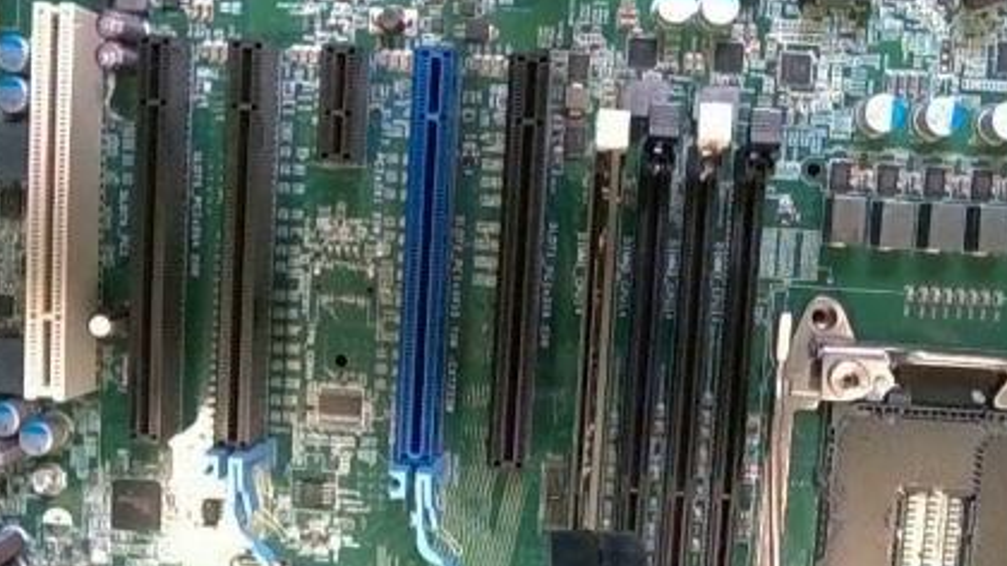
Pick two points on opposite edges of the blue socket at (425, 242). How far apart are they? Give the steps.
Real size ≈ 10.8 cm
Endpoints: (422, 554), (427, 46)
Apparent size = √((427 − 422)² + (554 − 46)²) = 508 px
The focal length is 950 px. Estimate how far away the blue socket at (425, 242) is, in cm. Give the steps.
Distance = focal length × real size ÷ apparent size = 950 × 10.8 ÷ 508 = 20.2 cm
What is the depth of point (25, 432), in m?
0.21
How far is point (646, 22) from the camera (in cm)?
20.5
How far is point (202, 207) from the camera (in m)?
0.21
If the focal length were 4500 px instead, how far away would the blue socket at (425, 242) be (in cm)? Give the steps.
Distance = focal length × real size ÷ apparent size = 4500 × 10.8 ÷ 508 = 95.7 cm
